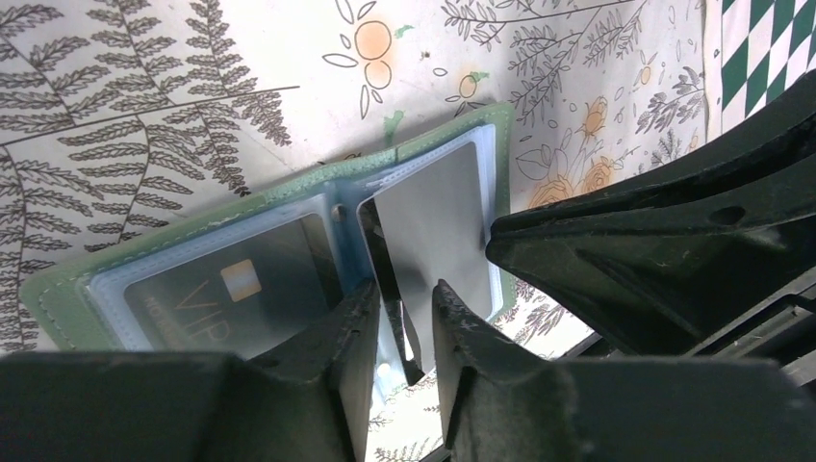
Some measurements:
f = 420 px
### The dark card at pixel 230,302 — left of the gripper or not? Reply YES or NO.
YES

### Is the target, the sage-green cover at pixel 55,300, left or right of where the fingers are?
That's left.

